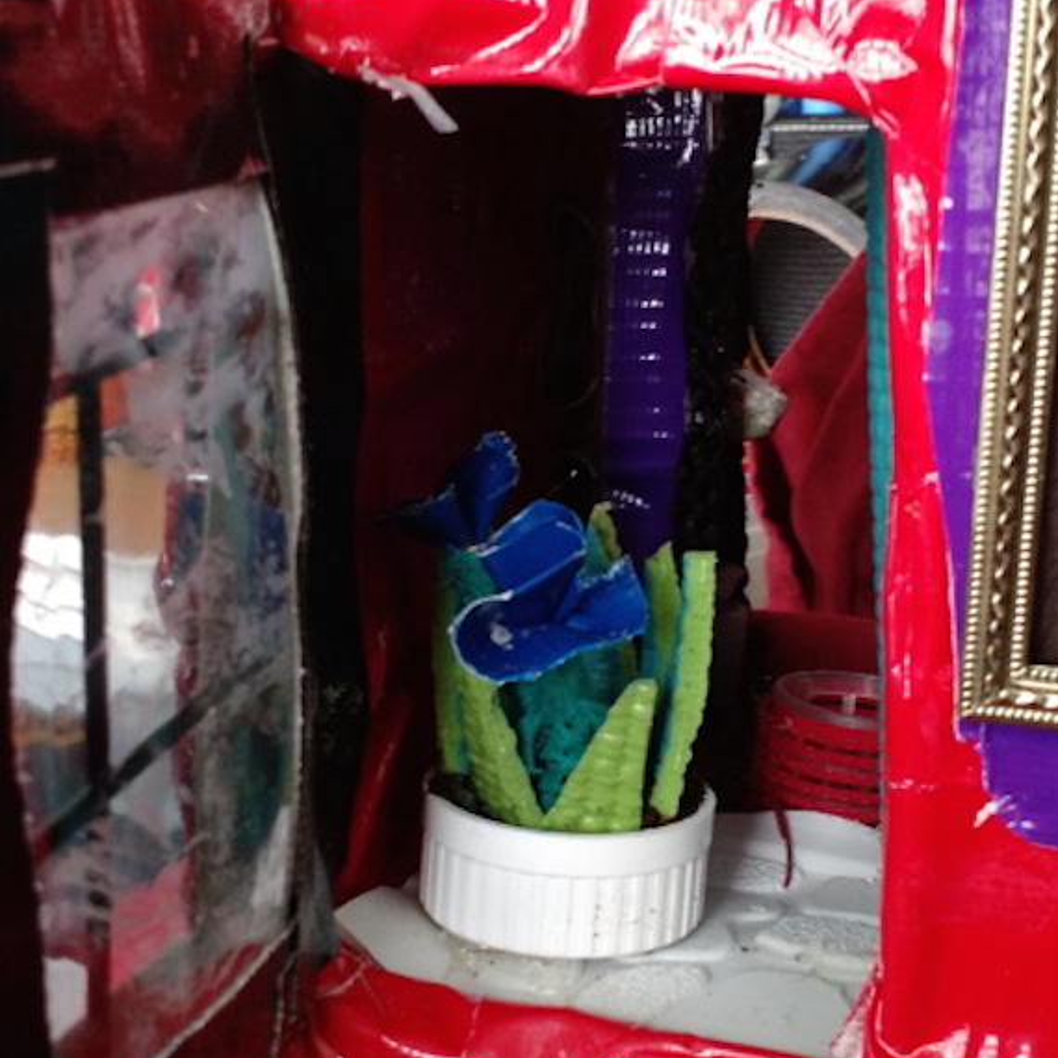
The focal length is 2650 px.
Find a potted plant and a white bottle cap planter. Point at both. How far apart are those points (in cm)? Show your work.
Potted plant: pixel (561, 722), depth ~ 27.4 cm
White bottle cap planter: pixel (563, 882), depth ~ 26.7 cm
Difference across the image ~ 1.5 cm
Depth difference = 27.4 - 26.7 = 0.7 cm
Total distance = sqrt(difference across the image**2 + depth difference**2) = sqrt(1.5**2 + 0.7**2) = 1.7 cm
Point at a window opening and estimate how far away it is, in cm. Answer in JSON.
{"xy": [160, 628], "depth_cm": 22.6}
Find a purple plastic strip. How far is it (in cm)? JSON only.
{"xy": [652, 310], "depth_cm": 31.1}
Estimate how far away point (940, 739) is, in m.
0.24
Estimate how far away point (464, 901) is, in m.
0.27
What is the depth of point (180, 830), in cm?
22.8
